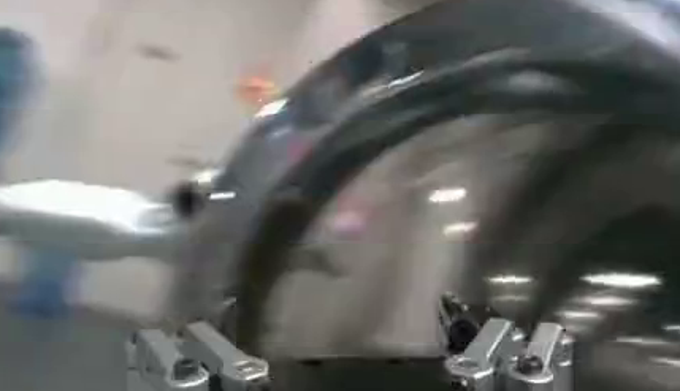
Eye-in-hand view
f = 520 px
Would you say pixel (54, 72) sits under 1.5 metres away from the camera?
Answer: no
Give me the depth of pixel (141, 64).
Answer: approx. 3.36 metres
What's the spatial distance between pixel (173, 84) and pixel (141, 64)?
Answer: approx. 0.24 metres
In this image, is pixel (143, 148) over 1.5 metres away from the camera?
Answer: yes
Checking: how far is pixel (173, 37) from my camera right now?
Answer: approx. 3.42 metres
